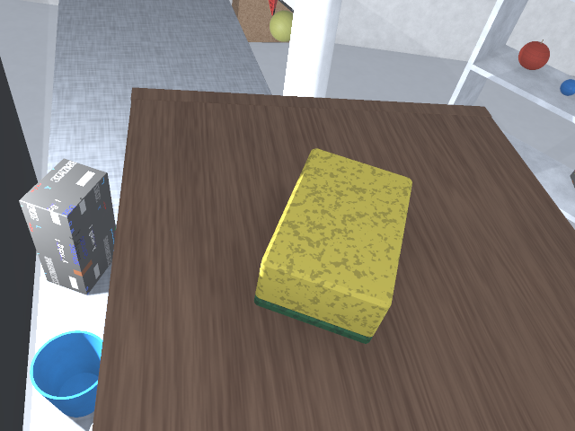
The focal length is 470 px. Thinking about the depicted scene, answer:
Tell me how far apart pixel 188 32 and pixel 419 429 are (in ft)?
4.303

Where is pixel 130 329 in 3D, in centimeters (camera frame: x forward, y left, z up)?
(23.0, 7.6, -5.6)

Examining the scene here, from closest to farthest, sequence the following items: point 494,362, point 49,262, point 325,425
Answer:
point 325,425 < point 494,362 < point 49,262

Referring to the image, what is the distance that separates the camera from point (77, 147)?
0.935 metres

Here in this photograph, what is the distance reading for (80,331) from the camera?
1.913 feet

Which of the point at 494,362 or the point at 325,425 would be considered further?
the point at 494,362

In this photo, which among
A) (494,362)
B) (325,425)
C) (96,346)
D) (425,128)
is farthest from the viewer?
(96,346)

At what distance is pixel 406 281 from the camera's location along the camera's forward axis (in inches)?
10.95

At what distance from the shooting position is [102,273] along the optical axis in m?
0.744

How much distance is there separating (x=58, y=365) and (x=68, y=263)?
0.463 ft

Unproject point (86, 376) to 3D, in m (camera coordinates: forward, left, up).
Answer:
(0.630, 0.268, -0.215)

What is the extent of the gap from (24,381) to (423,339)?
1.454 meters

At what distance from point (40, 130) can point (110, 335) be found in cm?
222.1

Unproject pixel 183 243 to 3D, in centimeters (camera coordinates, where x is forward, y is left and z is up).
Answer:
(27.1, 6.0, -1.6)

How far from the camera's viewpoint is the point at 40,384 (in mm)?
555

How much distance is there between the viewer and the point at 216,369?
0.223m

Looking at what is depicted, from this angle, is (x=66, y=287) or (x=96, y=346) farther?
(x=66, y=287)

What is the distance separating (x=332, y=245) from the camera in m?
0.238

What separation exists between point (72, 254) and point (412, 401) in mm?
552

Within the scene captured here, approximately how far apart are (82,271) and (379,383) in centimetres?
55.9

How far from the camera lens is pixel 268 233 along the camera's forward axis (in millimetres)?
287

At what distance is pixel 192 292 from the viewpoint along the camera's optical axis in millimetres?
250
